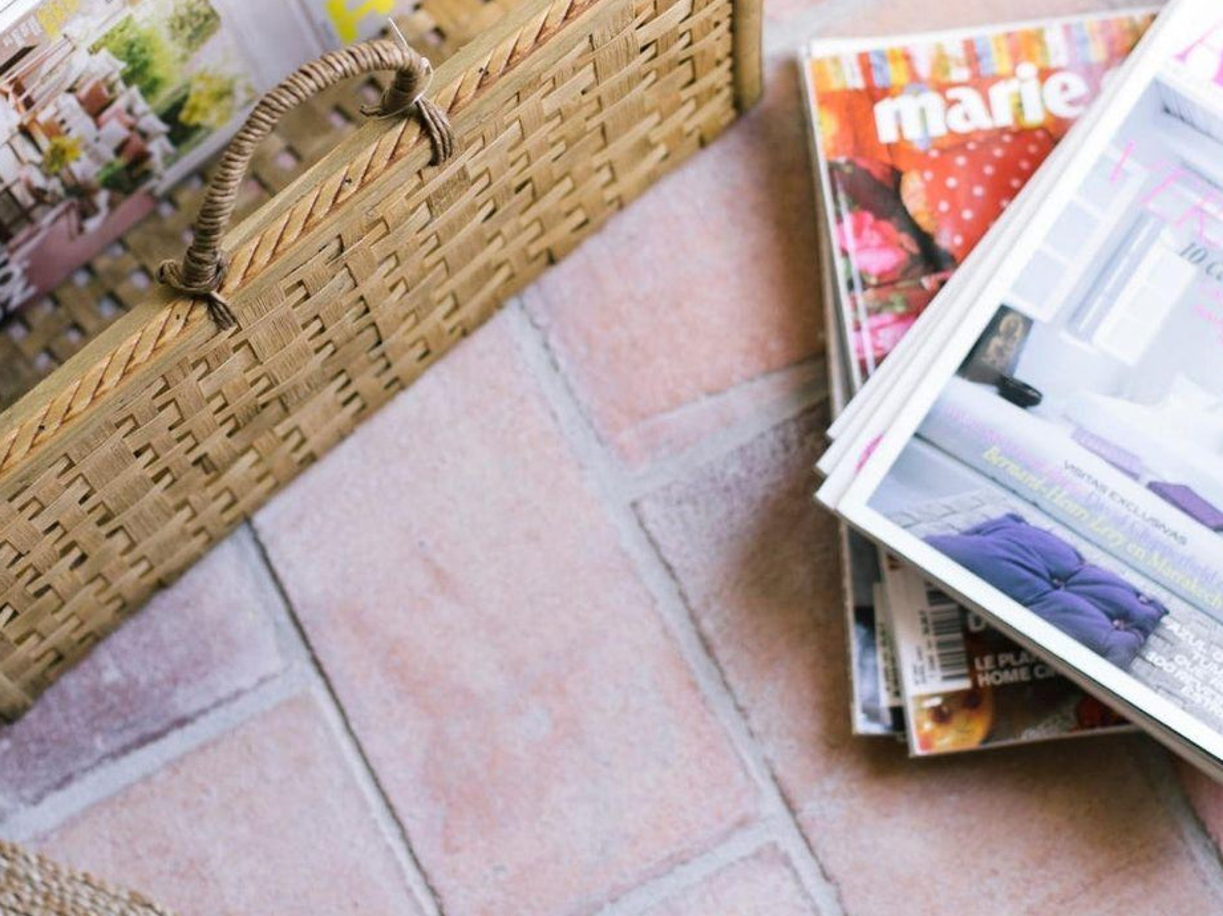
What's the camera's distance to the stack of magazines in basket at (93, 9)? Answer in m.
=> 1.14
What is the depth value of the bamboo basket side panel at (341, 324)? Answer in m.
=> 1.15
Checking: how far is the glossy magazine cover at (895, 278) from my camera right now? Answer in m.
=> 1.23
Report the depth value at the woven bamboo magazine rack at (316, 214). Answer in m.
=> 1.06
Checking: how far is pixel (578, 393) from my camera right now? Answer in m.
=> 1.27
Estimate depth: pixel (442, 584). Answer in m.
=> 1.25
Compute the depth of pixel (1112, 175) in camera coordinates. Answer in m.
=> 1.20
